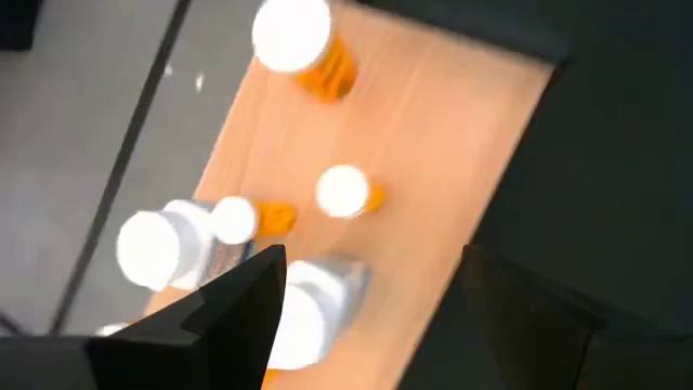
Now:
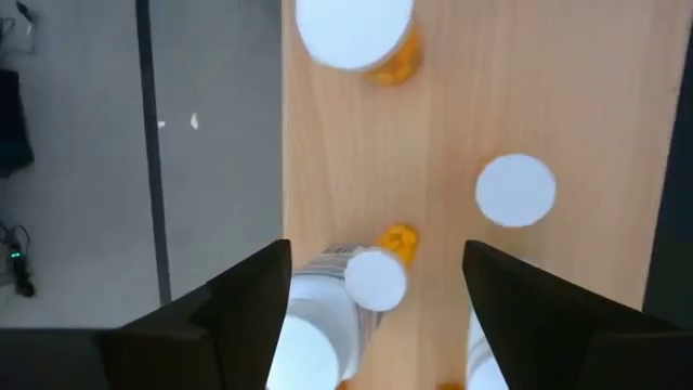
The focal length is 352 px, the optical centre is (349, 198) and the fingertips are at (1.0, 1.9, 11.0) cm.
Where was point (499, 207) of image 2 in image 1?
[329, 201]
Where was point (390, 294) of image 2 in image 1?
[237, 231]
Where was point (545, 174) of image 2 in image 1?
[361, 185]
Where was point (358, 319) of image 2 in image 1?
[214, 247]
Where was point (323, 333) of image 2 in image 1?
[175, 230]
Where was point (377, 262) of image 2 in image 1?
[238, 207]
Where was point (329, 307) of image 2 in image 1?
[194, 226]
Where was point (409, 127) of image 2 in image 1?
[321, 138]
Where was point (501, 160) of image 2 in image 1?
[339, 168]
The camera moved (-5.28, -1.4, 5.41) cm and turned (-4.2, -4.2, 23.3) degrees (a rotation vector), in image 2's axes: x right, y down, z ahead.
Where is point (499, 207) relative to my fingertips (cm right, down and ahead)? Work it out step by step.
Match in image 1: (329, 201)
Lens distortion: small
Without the rotation = (329, 201) rotated by (4.2, 4.2, -23.3) degrees = (352, 178)
Shift in x = 352 − 499 = -147 px
Pixels from centre = 352 − 349 = 3 px
Depth = (focal length × move right − pixels from centre × move ahead) / shift = (352 × (-5.28) − 3 × 5.41) / (-147) = (-1858.56 − 16.23) / (-147) = -1874.79 / (-147) = 12.8 cm
Right of the camera = (x − centre x) × depth / focal length = (499 − 349) × 12.8 / 352 = 5.5 cm
Down from the camera = (y − centre y) × depth / focal length = (207 − 198) × 12.8 / 352 = 0.3 cm
Offset = (right, down, depth) − fingertips = (5.5, 0.3, 12.8) − (1.0, 1.9, 11.0) = (4.5, -1.6, 1.8) cm
Between the fingers? no
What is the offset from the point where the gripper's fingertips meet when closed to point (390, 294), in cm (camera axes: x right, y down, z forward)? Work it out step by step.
Match in image 1: (237, 231)
Lens distortion: small
Without the rotation = (237, 231) rotated by (4.2, 4.2, -23.3) degrees = (281, 241)
Shift in x = 281 − 390 = -109 px
Pixels from centre = 281 − 349 = -68 px
Depth = (focal length × move right − pixels from centre × move ahead) / shift = (352 × (-5.28) − (-68) × 5.41) / (-109) = (-1858.56 − (-367.88)) / (-109) = -1490.68 / (-109) = 13.7 cm
Right of the camera = (x − centre x) × depth / focal length = (390 − 349) × 13.7 / 352 = 1.6 cm
Down from the camera = (y − centre y) × depth / focal length = (294 − 198) × 13.7 / 352 = 3.7 cm
Offset = (right, down, depth) − fingertips = (1.6, 3.7, 13.7) − (1.0, 1.9, 11.0) = (0.6, 1.8, 2.7) cm
Between the fingers? no
